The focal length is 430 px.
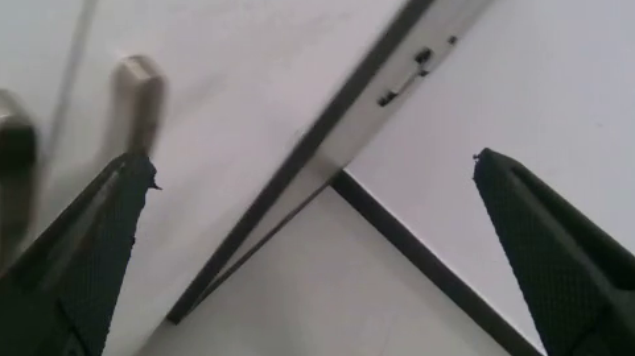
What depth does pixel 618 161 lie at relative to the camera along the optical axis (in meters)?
1.168

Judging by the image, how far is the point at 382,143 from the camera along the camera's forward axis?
1484 mm

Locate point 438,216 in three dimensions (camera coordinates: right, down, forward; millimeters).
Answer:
(366, 120, 1356)

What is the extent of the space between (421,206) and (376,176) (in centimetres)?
18.9

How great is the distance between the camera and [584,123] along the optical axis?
121.6cm

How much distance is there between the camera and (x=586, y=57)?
1149mm

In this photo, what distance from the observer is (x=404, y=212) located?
4.619 feet

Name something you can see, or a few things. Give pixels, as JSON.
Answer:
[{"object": "handles", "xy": [135, 102]}]

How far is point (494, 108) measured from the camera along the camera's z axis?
1323 mm

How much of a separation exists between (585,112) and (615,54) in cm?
16.3

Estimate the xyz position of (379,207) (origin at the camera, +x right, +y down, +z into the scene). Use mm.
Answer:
(194, 97, 1419)

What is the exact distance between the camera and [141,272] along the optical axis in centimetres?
35.0

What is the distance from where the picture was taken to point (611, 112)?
1.178 m

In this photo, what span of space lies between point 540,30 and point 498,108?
0.772 feet
